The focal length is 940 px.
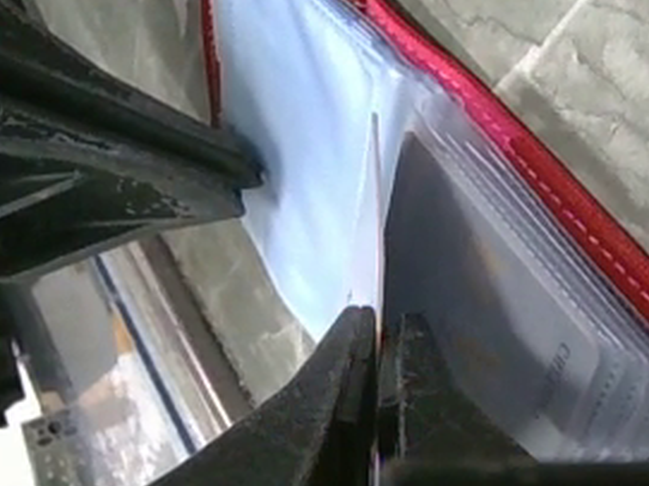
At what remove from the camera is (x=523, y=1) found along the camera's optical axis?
0.460 ft

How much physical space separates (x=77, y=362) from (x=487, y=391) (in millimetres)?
561

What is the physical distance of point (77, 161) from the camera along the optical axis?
0.745ft

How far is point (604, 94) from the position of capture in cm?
13.0

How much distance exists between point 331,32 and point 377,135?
21 millimetres

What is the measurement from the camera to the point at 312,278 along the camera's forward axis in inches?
8.82

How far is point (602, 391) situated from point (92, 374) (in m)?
0.546

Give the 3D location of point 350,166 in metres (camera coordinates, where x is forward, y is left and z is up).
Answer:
(0.187, -0.005, 0.015)

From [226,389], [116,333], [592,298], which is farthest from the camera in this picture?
[116,333]

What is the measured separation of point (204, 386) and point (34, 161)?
0.527 feet

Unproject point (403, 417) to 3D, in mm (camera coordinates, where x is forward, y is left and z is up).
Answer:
(98, -8, -18)

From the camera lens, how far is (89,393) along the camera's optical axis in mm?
666

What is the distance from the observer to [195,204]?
0.764 ft

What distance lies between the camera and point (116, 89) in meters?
0.229

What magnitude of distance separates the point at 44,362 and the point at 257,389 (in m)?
0.592

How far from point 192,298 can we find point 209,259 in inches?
1.63

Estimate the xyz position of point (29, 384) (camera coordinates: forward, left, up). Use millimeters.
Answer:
(1001, 298, -143)

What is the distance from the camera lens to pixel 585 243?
137 millimetres

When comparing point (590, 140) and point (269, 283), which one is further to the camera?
point (269, 283)

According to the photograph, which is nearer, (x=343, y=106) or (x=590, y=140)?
(x=590, y=140)

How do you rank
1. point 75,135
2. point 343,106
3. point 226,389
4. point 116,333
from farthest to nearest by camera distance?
point 116,333 > point 226,389 > point 75,135 > point 343,106

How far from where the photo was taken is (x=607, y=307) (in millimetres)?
131

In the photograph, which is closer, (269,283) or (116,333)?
(269,283)
